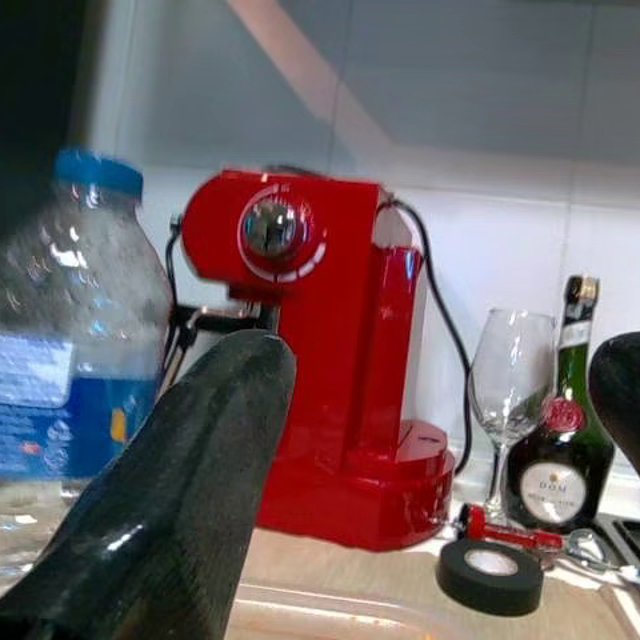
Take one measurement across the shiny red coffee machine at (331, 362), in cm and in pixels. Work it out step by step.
Real span: about 29.9 cm
Edges: (281, 173), (382, 548)
Span in the image = sqrt((382 - 281)^2 + (548 - 173)^2) = 388 px
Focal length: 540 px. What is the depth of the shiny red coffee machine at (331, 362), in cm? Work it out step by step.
Depth = focal length * real span / span in the image = 540 * 29.9 / 388 = 41.6 cm
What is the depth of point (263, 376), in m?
0.086
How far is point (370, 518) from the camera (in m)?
0.401
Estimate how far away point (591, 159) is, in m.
0.601
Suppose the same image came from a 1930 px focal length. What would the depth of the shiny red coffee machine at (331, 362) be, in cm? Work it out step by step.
Depth = focal length * real span / span in the image = 1930 * 29.9 / 388 = 148.7 cm
